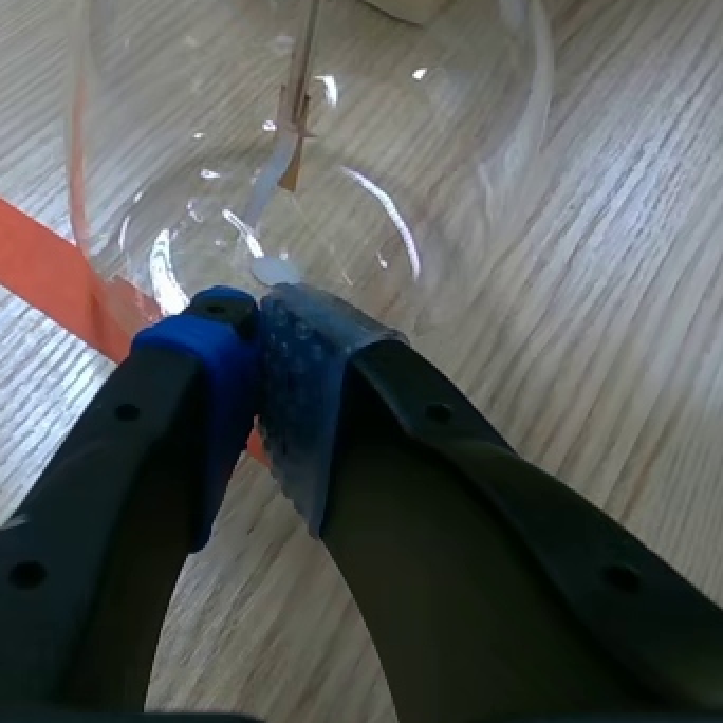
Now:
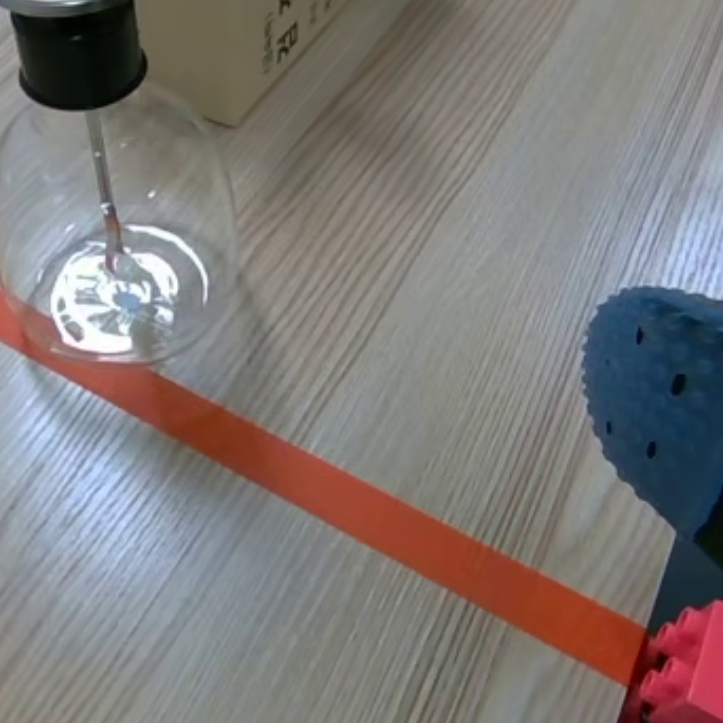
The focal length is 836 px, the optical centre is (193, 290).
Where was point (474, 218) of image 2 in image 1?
out of view
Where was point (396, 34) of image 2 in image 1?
out of view
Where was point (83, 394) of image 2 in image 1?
hidden
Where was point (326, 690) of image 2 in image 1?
out of view
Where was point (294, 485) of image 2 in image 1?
hidden
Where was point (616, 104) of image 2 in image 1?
out of view
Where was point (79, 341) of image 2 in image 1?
hidden
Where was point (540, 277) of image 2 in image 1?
out of view
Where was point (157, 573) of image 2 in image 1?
out of view
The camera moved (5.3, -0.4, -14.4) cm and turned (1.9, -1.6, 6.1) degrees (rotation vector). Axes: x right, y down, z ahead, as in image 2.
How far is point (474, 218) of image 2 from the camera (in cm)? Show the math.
Same point in image 1: out of view, so can't triangulate
Estimated depth ~ 36.4 cm
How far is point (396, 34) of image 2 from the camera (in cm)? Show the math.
Same point in image 1: out of view, so can't triangulate
Estimated depth ~ 44.5 cm
